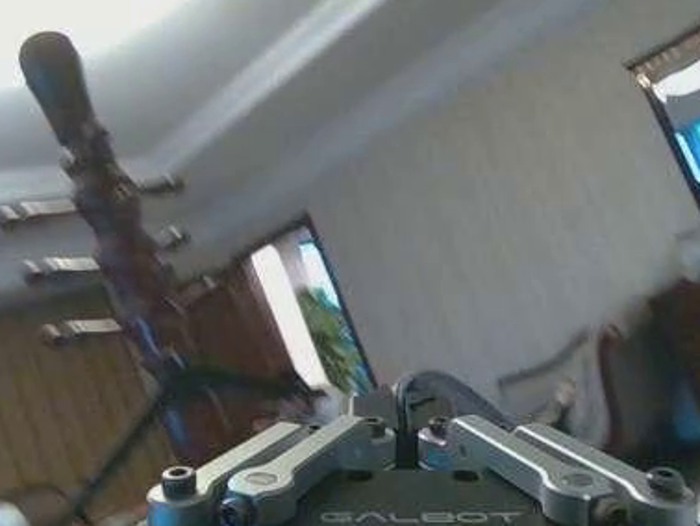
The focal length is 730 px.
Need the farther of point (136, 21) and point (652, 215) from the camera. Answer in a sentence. Comparing point (652, 215) and point (136, 21), the more distant object is point (652, 215).
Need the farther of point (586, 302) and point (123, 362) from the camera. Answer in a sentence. Comparing point (123, 362) and point (586, 302), the more distant object is point (123, 362).
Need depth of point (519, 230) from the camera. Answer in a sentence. The depth of point (519, 230) is 3.99 m.
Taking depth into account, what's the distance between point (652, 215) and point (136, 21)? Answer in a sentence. The distance separating point (652, 215) and point (136, 21) is roughly 2.50 m.
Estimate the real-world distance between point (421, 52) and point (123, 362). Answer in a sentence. As the crow flies, point (421, 52) to point (123, 362) is 3.27 m.
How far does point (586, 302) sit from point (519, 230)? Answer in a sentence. The direct distance between point (519, 230) and point (586, 302) works out to 0.53 m.
